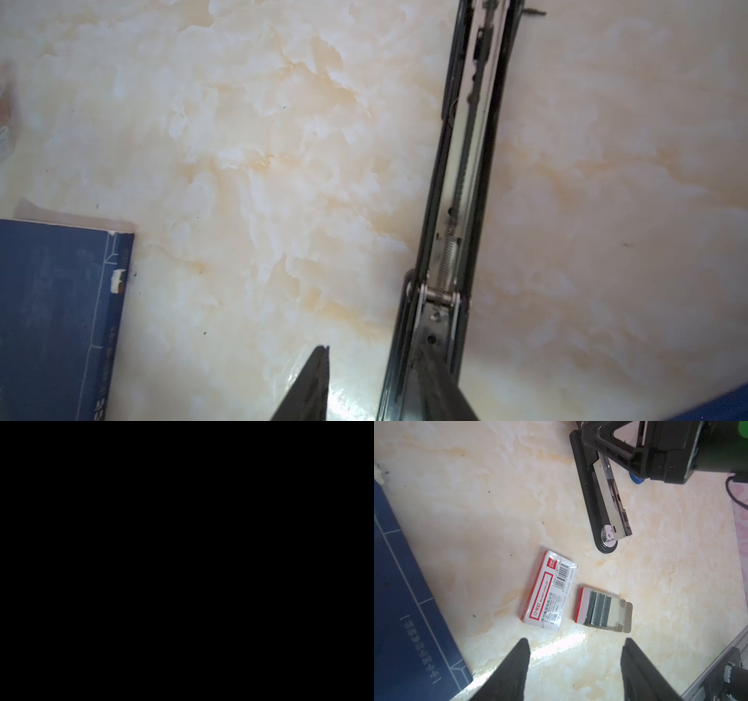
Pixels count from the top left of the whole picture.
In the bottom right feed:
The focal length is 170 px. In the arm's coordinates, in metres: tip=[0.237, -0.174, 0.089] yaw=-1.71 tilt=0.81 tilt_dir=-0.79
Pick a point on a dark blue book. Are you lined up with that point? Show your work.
Dark blue book: pixel (383, 585)
Going straight down, the gripper lands at: (531, 622)
Gap right in the image ≈ -0.098 m
Gap up in the image ≈ 0.034 m
Image right, in the arm's axes = (cos(yaw), sin(yaw)) = (cos(-1.71), sin(-1.71)) = (-0.139, -0.990)
Image up, in the arm's axes = (-sin(yaw), cos(yaw)) = (0.990, -0.139)
Move = gap right × image right + gap up × image up = -0.098 × (-0.139, -0.990) + 0.034 × (0.990, -0.139) = (0.047, 0.092) m
Target = tip + move = (0.237, -0.174) + (0.047, 0.092) = (0.284, -0.082) m
Distance to move = √(0.047² + 0.092²) = 0.103 m
Lined up (within 0.02 m)? 0.103 ≥ 0.02, so no
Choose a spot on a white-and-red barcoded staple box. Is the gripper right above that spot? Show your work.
White-and-red barcoded staple box: pixel (549, 589)
Going straight down, the gripper lands at: (531, 622)
Gap right in the image ≈ 0.016 m
Gap up in the image ≈ 0.027 m
Image right, in the arm's axes = (cos(yaw), sin(yaw)) = (cos(-1.71), sin(-1.71)) = (-0.139, -0.990)
Image up, in the arm's axes = (-sin(yaw), cos(yaw)) = (0.990, -0.139)
Move = gap right × image right + gap up × image up = 0.016 × (-0.139, -0.990) + 0.027 × (0.990, -0.139) = (0.025, -0.020) m
Target = tip + move = (0.237, -0.174) + (0.025, -0.020) = (0.262, -0.194) m
Distance to move = √(0.025² + (-0.020)²) = 0.032 m
Lined up (within 0.02 m)? 0.032 ≥ 0.02, so no
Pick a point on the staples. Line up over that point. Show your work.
Staples: pixel (598, 609)
Going straight down, the gripper lands at: (531, 622)
Gap right in the image ≈ 0.080 m
Gap up in the image ≈ 0.003 m
Image right, in the arm's axes = (cos(yaw), sin(yaw)) = (cos(-1.71), sin(-1.71)) = (-0.139, -0.990)
Image up, in the arm's axes = (-sin(yaw), cos(yaw)) = (0.990, -0.139)
Move = gap right × image right + gap up × image up = 0.080 × (-0.139, -0.990) + 0.003 × (0.990, -0.139) = (-0.008, -0.080) m
Target = tip + move = (0.237, -0.174) + (-0.008, -0.080) = (0.229, -0.254) m
Distance to move = √((-0.008)² + (-0.080)²) = 0.080 m
Lined up before moving (within 0.02 m)? 0.080 ≥ 0.02, so no
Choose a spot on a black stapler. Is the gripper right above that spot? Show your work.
Black stapler: pixel (611, 508)
Going straight down, the gripper lands at: (531, 622)
Gap right in the image ≈ 0.086 m
Gap up in the image ≈ 0.115 m
Image right, in the arm's axes = (cos(yaw), sin(yaw)) = (cos(-1.71), sin(-1.71)) = (-0.139, -0.990)
Image up, in the arm's axes = (-sin(yaw), cos(yaw)) = (0.990, -0.139)
Move = gap right × image right + gap up × image up = 0.086 × (-0.139, -0.990) + 0.115 × (0.990, -0.139) = (0.102, -0.101) m
Target = tip + move = (0.237, -0.174) + (0.102, -0.101) = (0.339, -0.275) m
Distance to move = √(0.102² + (-0.101)²) = 0.144 m
Lined up (within 0.02 m)? 0.144 ≥ 0.02, so no
